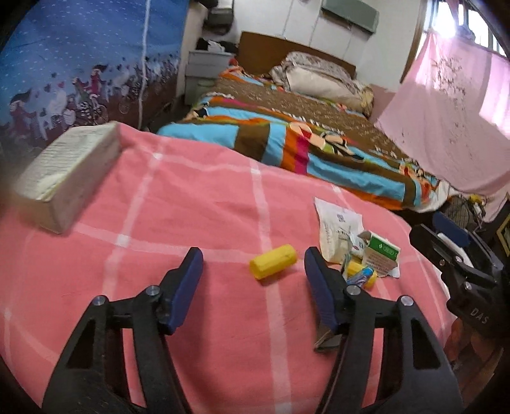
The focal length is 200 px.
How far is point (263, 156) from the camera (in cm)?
43.4
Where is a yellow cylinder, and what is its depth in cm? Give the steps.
Pixel: (279, 259)
Edge pixels: (269, 251), (277, 272)
Size in the image = √((277 - 269)² + (272 - 251)²) = 22 px
Actual size ≈ 1.4 cm
Distance = focal length · actual size / size in the image = 200 · 1.4 / 22 = 12.7 cm
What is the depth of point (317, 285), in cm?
9.0
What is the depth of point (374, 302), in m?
0.06
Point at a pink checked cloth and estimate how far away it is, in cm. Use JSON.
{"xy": [241, 351], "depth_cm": 8.3}
